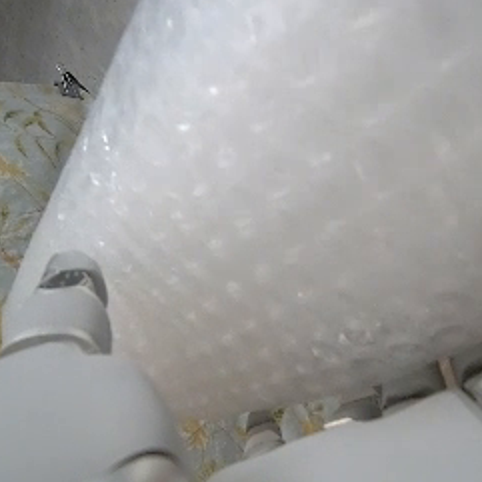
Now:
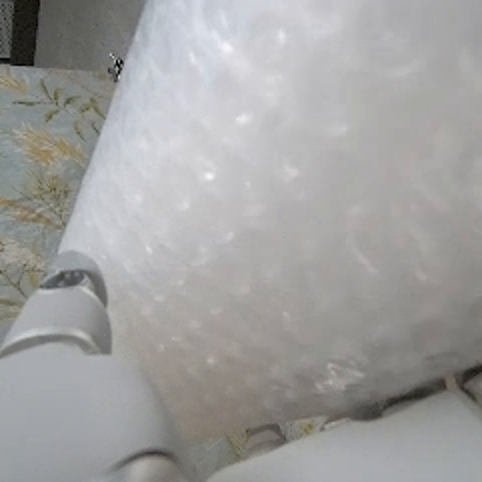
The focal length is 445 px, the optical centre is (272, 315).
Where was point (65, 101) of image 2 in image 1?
[5, 114]
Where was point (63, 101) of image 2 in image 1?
[2, 114]
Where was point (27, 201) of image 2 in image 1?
out of view
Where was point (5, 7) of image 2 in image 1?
out of view
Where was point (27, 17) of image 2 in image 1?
out of view
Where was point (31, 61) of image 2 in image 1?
out of view
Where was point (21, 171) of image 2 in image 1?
out of view
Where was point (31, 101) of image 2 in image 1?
out of view
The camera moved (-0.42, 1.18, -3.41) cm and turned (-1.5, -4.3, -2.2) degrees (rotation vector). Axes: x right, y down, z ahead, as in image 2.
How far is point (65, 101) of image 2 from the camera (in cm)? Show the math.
In image 1: (5, 114)
Lens distortion: small, but non-square pixels can throw off triangulation
Estimated depth: about 80.2 cm
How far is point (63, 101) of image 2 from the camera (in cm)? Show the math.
In image 1: (2, 114)
Lens distortion: small, but non-square pixels can throw off triangulation
Estimated depth: about 79.9 cm
